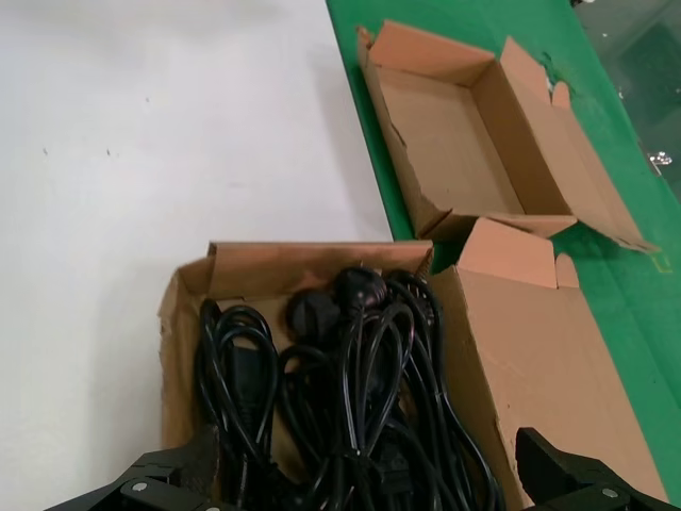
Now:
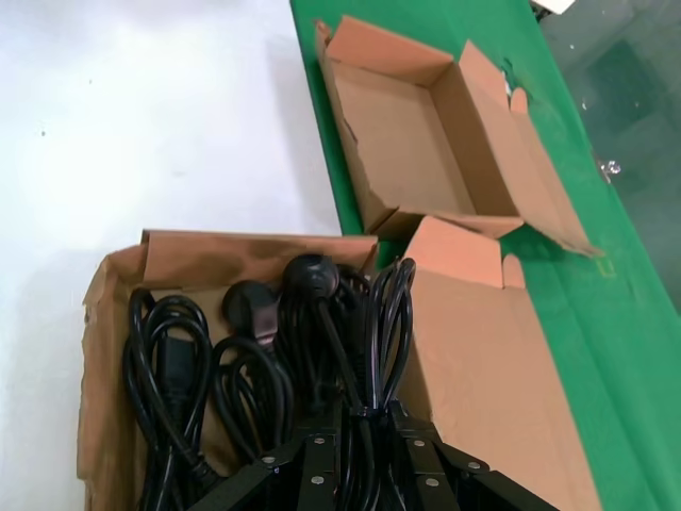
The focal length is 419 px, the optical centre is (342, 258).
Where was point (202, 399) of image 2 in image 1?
[271, 407]
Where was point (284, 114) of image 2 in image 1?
[330, 121]
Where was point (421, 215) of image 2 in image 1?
[474, 217]
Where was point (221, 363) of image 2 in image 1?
[286, 371]
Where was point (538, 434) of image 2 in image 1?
[604, 440]
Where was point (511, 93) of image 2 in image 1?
[552, 87]
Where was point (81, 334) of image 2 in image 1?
[157, 346]
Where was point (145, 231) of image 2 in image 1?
[212, 244]
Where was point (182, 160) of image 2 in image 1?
[236, 171]
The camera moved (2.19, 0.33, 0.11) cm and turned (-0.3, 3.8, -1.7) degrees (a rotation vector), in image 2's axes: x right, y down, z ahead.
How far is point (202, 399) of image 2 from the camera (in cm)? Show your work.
Same point in image 1: (271, 407)
Lens distortion: small
With the camera's turn undone = (271, 407) rotated by (0.3, -3.8, 1.7) degrees = (238, 404)
Shift in x = 238 − 202 = 36 px
Pixels from centre = 238 − 342 = -104 px
Depth = (focal length × move right − pixels from centre × move ahead) / shift = (419 × 2.19 − (-104) × 0.11) / 36 = (917.61 − (-11.44)) / 36 = 929.05 / 36 = 25.8 cm
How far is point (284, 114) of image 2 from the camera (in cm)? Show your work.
Same point in image 1: (330, 121)
Lens distortion: small
With the camera's turn undone = (330, 121) rotated by (0.3, -3.8, 1.7) degrees = (306, 117)
Shift in x = 306 − 284 = 22 px
Pixels from centre = 306 − 342 = -36 px
Depth = (focal length × move right − pixels from centre × move ahead) / shift = (419 × 2.19 − (-36) × 0.11) / 22 = (917.61 − (-3.96)) / 22 = 921.57 / 22 = 41.9 cm
